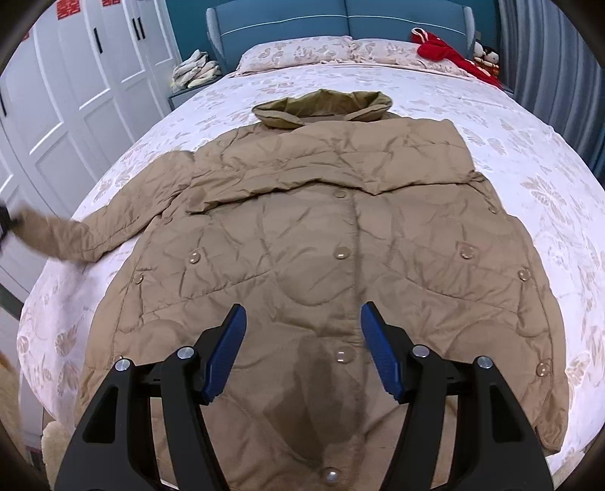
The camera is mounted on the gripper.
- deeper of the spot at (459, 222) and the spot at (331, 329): The spot at (459, 222).
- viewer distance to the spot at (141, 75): 99.3 cm.
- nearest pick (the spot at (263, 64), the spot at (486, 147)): The spot at (486, 147).
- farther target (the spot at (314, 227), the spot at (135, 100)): The spot at (135, 100).
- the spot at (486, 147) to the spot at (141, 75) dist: 191.0 cm.
